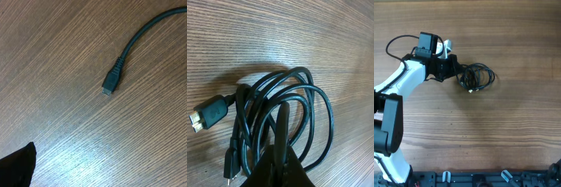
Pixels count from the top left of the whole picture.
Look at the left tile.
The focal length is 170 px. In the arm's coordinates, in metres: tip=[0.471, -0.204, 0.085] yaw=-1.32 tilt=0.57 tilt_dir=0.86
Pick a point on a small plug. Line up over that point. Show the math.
Small plug: pixel (110, 82)
Going straight down, the gripper lands at: (147, 127)
Gap right in the image ≈ -0.039 m
Gap up in the image ≈ 0.049 m
Image right, in the arm's axes = (cos(yaw), sin(yaw)) = (cos(-1.32), sin(-1.32)) = (0.248, -0.969)
Image up, in the arm's axes = (-sin(yaw), cos(yaw)) = (0.969, 0.248)
Move = gap right × image right + gap up × image up = -0.039 × (0.248, -0.969) + 0.049 × (0.969, 0.248) = (0.038, 0.050) m
Goal = tip + move = (0.471, -0.204) + (0.038, 0.050) = (0.509, -0.154) m
Distance to move = √(0.038² + 0.050²) = 0.063 m
Lined up to begin with (within 0.02 m)? 0.063 ≥ 0.02, so no
